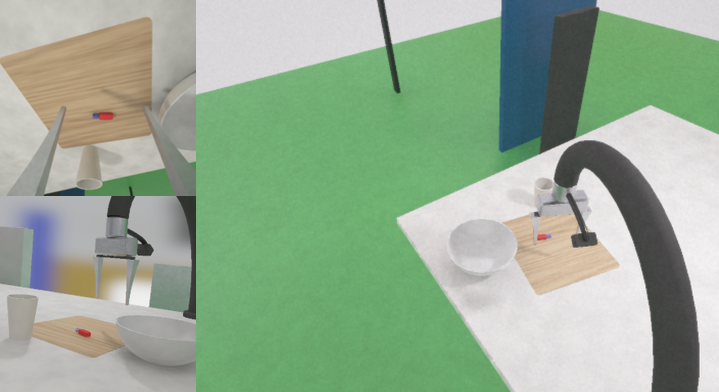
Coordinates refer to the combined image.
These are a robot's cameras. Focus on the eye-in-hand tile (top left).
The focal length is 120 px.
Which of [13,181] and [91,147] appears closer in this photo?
[91,147]

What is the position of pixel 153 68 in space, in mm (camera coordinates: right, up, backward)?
(99, 53, -222)

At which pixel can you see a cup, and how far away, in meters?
(89, 169), 0.293 meters

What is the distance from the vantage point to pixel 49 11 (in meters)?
0.173

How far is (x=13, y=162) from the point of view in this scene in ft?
1.343

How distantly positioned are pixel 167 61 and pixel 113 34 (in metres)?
0.107

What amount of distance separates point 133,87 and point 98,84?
0.071 metres

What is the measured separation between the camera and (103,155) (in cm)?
38.6

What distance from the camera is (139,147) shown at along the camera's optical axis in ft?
1.187

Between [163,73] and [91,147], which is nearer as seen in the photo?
[163,73]

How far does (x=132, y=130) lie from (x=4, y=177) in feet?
1.696

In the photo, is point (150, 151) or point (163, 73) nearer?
point (163, 73)

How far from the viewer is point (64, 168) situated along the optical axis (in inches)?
17.08

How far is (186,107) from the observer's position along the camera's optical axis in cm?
26.9

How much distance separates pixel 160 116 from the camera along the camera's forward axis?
209 mm

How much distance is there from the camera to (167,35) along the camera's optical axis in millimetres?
190

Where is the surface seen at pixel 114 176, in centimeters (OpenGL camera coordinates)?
(6.4, -29.9, -47.1)

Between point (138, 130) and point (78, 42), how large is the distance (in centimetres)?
25.1

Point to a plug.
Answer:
(103, 116)
